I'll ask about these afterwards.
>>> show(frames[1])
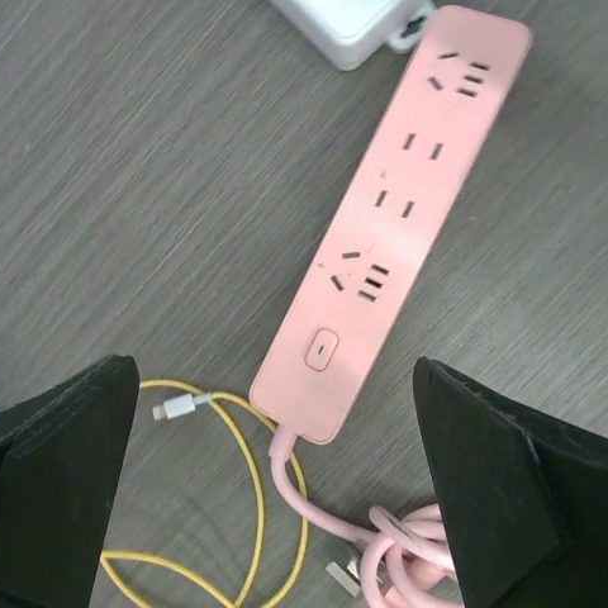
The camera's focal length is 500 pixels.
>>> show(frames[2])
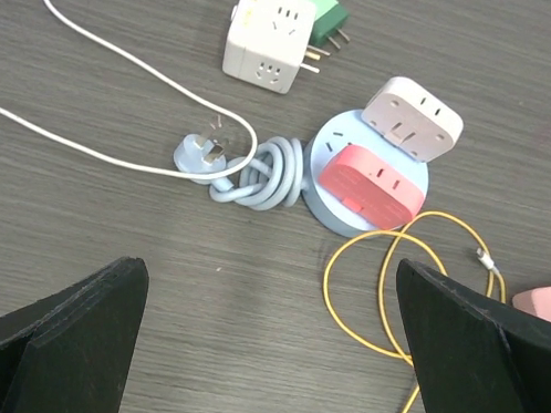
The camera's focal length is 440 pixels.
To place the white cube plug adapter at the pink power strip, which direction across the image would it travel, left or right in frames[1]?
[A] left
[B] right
B
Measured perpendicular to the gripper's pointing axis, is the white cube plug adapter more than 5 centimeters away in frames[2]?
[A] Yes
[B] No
B
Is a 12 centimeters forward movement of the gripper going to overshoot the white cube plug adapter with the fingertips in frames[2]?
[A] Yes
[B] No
B
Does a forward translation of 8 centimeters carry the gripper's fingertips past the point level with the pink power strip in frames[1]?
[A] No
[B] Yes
A
